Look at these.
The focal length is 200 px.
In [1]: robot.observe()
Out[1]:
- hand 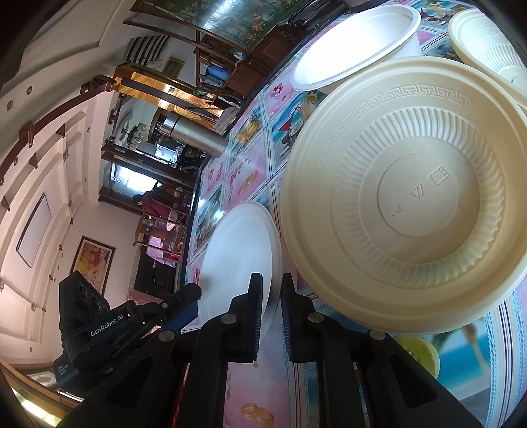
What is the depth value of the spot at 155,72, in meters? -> 2.18
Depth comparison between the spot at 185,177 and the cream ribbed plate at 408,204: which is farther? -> spot at 185,177
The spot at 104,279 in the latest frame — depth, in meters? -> 3.27
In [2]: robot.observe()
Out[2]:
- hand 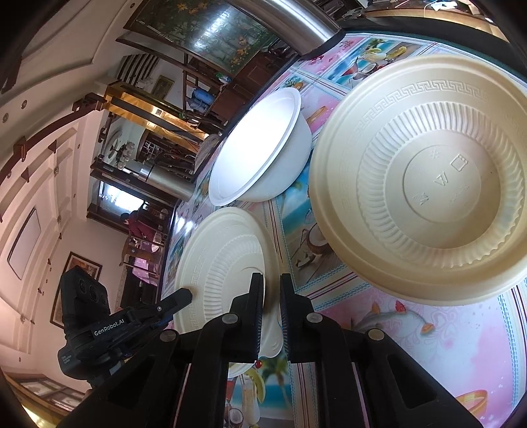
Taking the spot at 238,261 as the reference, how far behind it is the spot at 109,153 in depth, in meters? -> 3.96
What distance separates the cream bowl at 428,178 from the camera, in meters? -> 0.10
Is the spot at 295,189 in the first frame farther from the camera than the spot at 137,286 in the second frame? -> no
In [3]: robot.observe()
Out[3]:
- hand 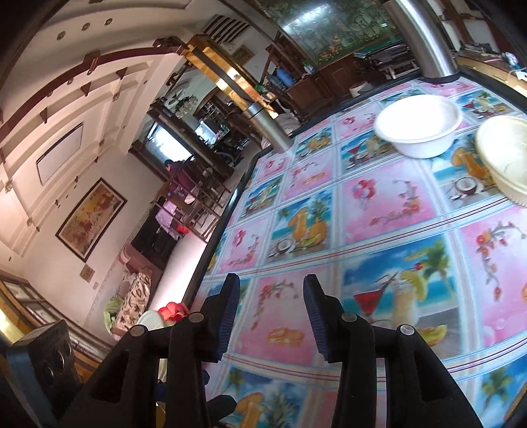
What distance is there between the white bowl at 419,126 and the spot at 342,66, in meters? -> 2.98
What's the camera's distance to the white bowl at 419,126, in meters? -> 0.23
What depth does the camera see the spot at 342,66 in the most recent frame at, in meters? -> 2.10
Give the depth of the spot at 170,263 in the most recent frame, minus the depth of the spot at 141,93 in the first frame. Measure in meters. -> 1.30
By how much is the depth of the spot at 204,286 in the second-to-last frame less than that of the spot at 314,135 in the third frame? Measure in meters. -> 0.35
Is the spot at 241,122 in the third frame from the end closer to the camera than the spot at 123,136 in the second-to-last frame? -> yes
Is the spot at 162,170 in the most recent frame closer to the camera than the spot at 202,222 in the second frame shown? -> no
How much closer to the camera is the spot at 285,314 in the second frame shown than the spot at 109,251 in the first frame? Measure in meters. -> 3.56
